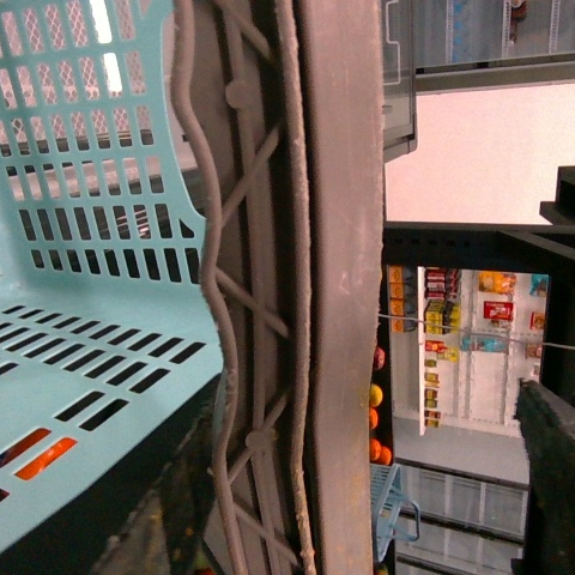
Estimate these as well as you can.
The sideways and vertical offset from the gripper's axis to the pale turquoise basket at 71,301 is 185 millimeters left and 96 millimeters down.
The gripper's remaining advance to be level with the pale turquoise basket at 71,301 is 198 millimeters.
